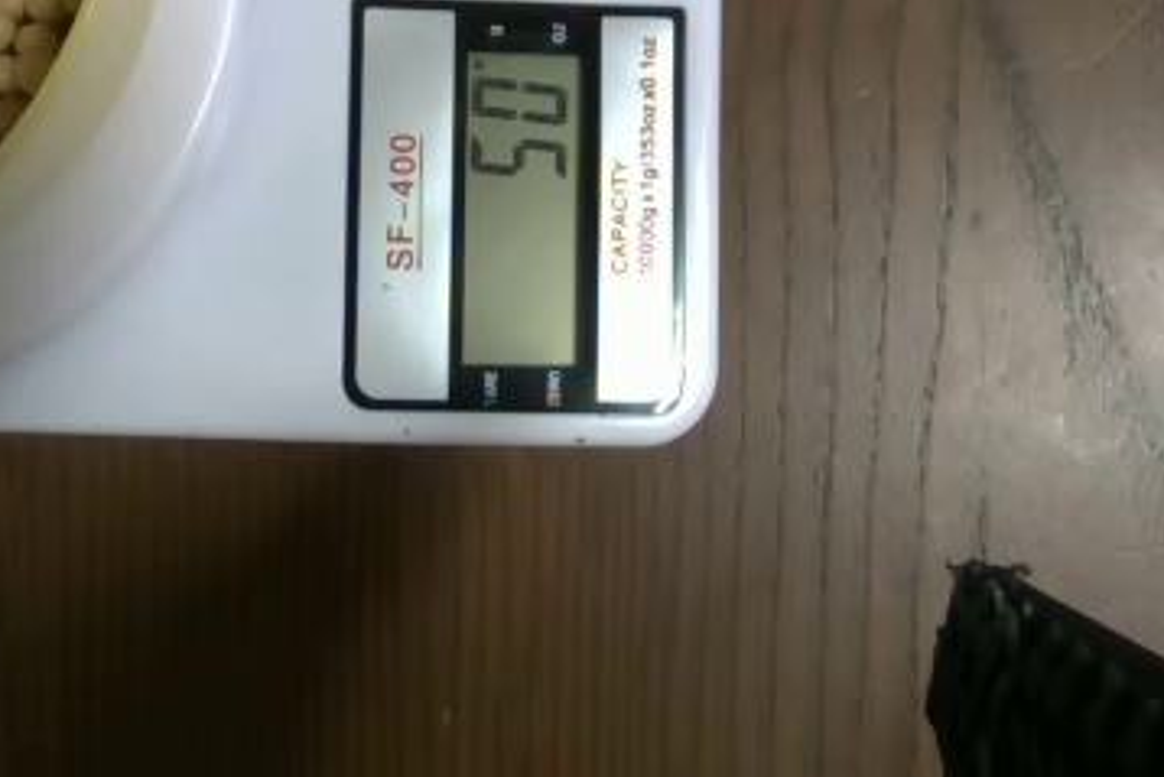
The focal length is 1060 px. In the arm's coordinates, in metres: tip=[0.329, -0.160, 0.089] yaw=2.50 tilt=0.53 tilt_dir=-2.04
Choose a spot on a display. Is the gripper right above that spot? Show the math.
Display: pixel (521, 86)
Going straight down, the gripper lands at: (493, 495)
Error right in the image ≈ 0.005 m
Error up in the image ≈ 0.070 m
Image right, in the arm's axes = (cos(yaw), sin(yaw)) = (cos(2.50), sin(2.50)) = (-0.801, 0.598)
Image up, in the arm's axes = (-sin(yaw), cos(yaw)) = (-0.598, -0.801)
Move = error right × image right + error up × image up = 0.005 × (-0.801, 0.598) + 0.070 × (-0.598, -0.801) = (-0.046, -0.053) m
Target = tip + move = (0.329, -0.160) + (-0.046, -0.053) = (0.283, -0.213) m
Length of the move = √((-0.046)² + (-0.053)²) = 0.070 m
Lined up (within 0.02 m)? 0.070 ≥ 0.02, so no
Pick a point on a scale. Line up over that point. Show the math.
Scale: pixel (369, 242)
Going straight down, the gripper lands at: (493, 495)
Error right in the image ≈ -0.020 m
Error up in the image ≈ 0.044 m
Image right, in the arm's axes = (cos(yaw), sin(yaw)) = (cos(2.50), sin(2.50)) = (-0.801, 0.598)
Image up, in the arm's axes = (-sin(yaw), cos(yaw)) = (-0.598, -0.801)
Move = error right × image right + error up × image up = -0.020 × (-0.801, 0.598) + 0.044 × (-0.598, -0.801) = (-0.010, -0.047) m
Target = tip + move = (0.329, -0.160) + (-0.010, -0.047) = (0.319, -0.207) m
Length of the move = √((-0.010)² + (-0.047)²) = 0.048 m
Lined up before moving (within 0.02 m)? 0.048 ≥ 0.02, so no
